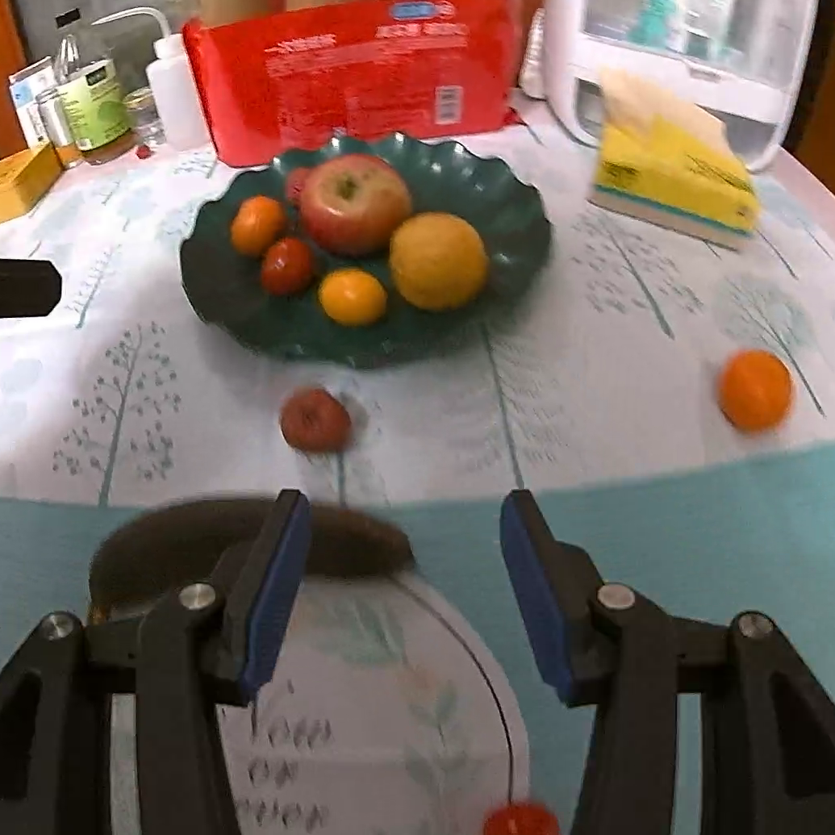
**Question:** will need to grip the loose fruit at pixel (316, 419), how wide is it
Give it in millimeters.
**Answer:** Maybe 34 mm.

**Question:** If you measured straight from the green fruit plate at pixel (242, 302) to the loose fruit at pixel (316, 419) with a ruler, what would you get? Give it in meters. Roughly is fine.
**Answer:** Straight line: 0.11 m.

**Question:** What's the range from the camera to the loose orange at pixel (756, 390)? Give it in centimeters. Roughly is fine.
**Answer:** The loose orange at pixel (756, 390) sits about 20 cm away.

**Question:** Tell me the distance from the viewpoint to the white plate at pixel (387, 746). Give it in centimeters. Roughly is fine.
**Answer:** Somewhere near 15 cm.

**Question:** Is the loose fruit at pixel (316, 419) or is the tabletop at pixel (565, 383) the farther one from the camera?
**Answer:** That's the tabletop.

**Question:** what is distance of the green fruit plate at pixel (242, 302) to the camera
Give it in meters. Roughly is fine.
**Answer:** It's about 0.28 m away.

